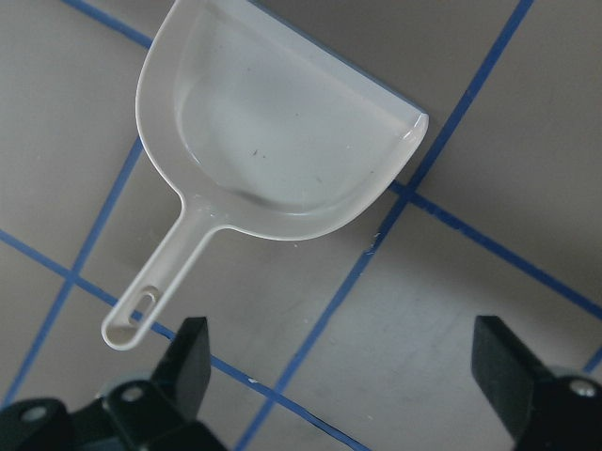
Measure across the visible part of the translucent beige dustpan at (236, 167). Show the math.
Actual span: about 33.2 cm
Endpoints: (122, 348), (315, 44)
Span in pixels = sqrt((315 - 122)^2 + (348 - 44)^2) = 360 px
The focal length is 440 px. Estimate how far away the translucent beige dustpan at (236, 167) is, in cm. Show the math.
Distance from the camera = focal length * actual span / span in pixels = 440 * 33.2 / 360 = 40.6 cm
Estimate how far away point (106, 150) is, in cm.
40.5
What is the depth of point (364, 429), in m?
0.434
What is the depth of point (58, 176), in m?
0.412
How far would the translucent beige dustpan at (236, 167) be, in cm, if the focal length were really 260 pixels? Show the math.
Distance from the camera = focal length * actual span / span in pixels = 260 * 33.2 / 360 = 24.0 cm
